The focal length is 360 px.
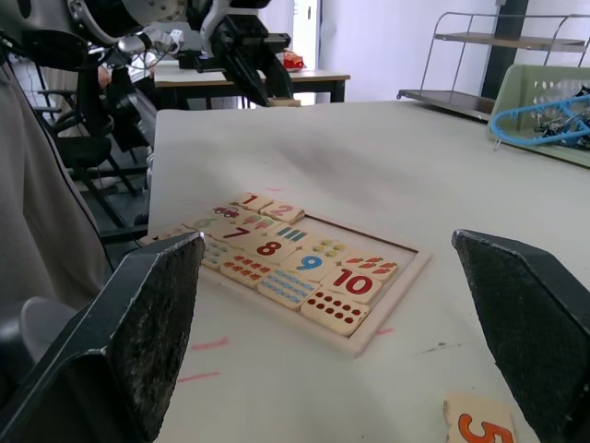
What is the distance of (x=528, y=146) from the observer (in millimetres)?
497

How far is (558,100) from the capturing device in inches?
21.78

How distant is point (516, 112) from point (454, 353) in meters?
0.478

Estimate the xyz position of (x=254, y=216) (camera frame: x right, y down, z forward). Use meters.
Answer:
(-0.035, -0.004, 0.328)

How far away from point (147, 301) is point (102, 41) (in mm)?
411

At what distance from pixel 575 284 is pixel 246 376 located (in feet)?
0.502

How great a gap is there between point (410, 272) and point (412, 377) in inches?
3.53

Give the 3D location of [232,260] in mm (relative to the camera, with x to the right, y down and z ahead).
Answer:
(-45, 30, 266)

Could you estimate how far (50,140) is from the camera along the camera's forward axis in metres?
0.495

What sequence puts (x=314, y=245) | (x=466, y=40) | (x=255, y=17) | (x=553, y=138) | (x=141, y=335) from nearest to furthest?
(x=141, y=335), (x=314, y=245), (x=255, y=17), (x=553, y=138), (x=466, y=40)

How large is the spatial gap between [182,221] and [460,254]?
280 mm

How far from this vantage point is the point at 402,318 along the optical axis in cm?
21.6

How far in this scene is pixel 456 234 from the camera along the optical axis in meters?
0.097

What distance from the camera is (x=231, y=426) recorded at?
157 mm

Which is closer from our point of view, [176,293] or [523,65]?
[176,293]

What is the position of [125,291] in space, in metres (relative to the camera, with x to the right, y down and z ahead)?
(-0.030, 0.013, 0.064)

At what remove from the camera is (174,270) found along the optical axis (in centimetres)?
8.0

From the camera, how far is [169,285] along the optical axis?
77 millimetres

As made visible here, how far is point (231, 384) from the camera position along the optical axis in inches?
6.95

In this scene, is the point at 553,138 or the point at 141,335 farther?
the point at 553,138

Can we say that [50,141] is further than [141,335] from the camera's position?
Yes

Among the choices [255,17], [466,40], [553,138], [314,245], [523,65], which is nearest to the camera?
[314,245]

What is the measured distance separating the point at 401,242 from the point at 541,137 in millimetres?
351
